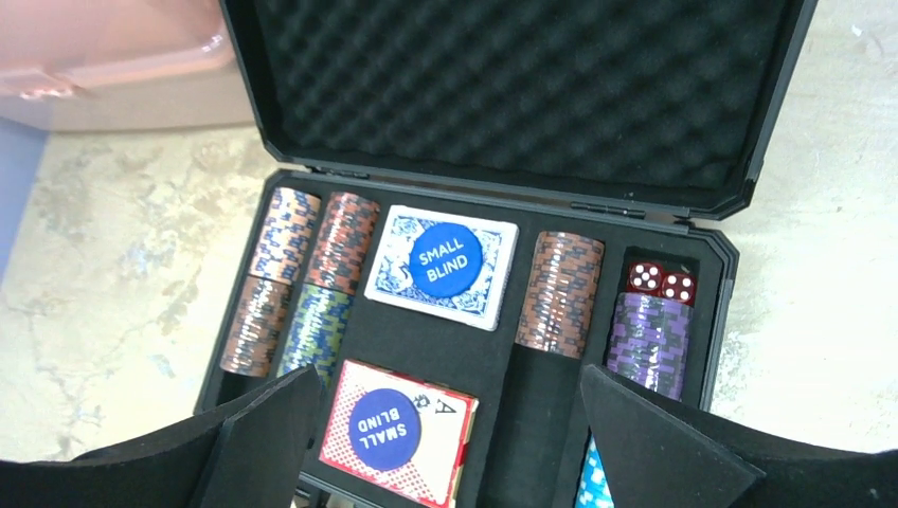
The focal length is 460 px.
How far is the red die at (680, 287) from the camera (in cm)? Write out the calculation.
Real size ~ 1.8 cm
Edge pixels: (662, 283), (695, 291)
Size in the image = sqrt((695 - 662)**2 + (291 - 283)**2) = 34 px
Distance from the camera = focal length * real size / size in the image = 460 * 1.8 / 34 = 24.4 cm
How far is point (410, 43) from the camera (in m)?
0.28
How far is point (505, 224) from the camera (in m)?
0.29
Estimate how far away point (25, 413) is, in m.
0.48
